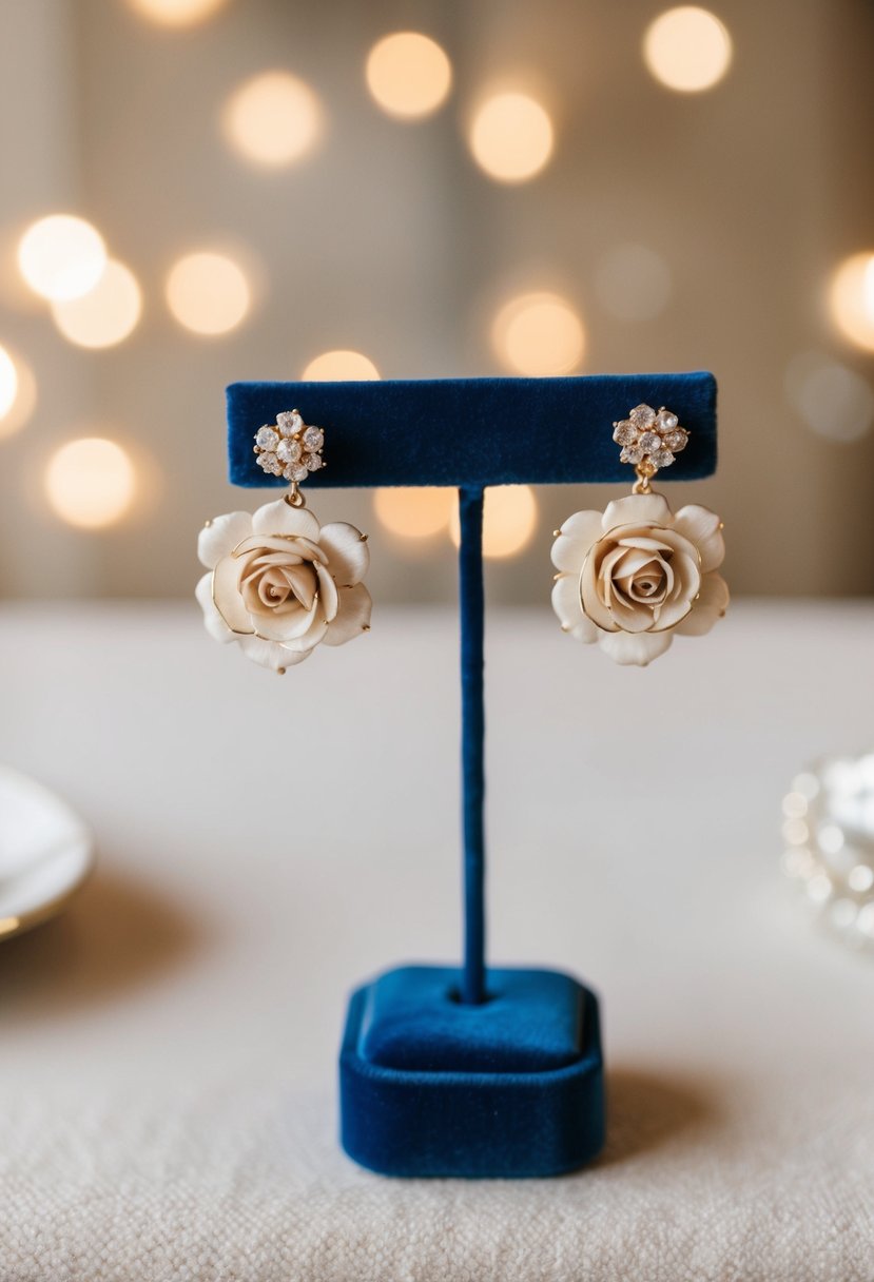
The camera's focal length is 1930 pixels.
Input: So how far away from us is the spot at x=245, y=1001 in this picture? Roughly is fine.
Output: 36 cm
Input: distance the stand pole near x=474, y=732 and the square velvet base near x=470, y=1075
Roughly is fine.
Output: 5 cm
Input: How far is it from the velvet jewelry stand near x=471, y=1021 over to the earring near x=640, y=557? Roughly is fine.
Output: 8 cm
